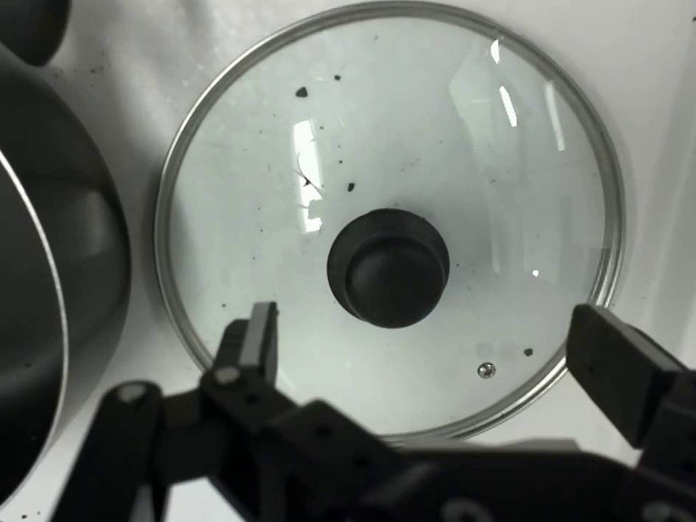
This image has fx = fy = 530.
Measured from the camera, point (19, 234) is 29 centimeters away.
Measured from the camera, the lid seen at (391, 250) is 24 centimeters away.
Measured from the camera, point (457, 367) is 32 centimeters away.
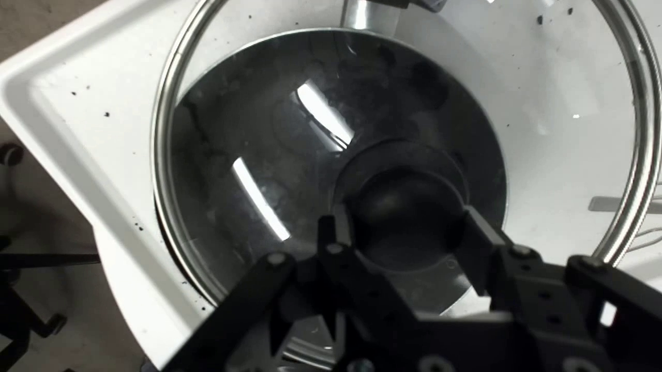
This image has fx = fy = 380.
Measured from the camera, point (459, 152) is 21 centimeters away.
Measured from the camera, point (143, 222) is 43 centimeters away.
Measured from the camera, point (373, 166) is 16 centimeters away.
